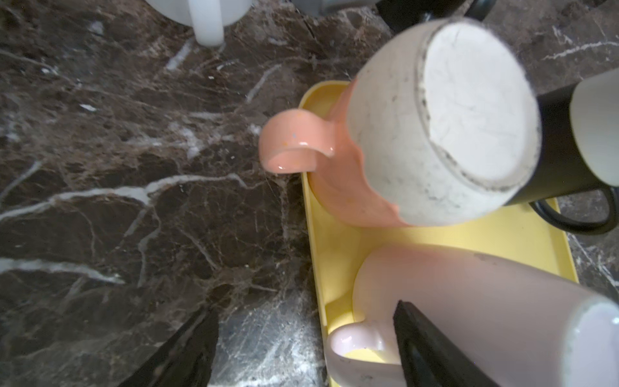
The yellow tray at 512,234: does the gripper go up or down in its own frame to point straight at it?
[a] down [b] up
[a] down
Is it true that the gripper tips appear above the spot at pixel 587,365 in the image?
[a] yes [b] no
[a] yes
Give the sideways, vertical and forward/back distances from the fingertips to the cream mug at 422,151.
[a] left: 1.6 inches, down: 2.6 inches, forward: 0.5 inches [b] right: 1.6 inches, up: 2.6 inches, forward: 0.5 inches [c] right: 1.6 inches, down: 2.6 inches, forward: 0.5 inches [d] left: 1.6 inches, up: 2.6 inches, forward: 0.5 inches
[b] right: 1.6 inches, up: 2.6 inches, forward: 0.5 inches
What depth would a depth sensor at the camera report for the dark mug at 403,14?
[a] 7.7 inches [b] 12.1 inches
[a] 7.7 inches
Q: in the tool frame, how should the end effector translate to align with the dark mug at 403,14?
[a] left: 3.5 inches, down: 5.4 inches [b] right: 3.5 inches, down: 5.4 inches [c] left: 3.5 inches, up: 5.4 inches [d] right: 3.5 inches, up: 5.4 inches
[d] right: 3.5 inches, up: 5.4 inches
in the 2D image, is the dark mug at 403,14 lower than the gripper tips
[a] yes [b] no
[b] no
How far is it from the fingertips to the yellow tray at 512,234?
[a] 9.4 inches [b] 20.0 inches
[a] 9.4 inches
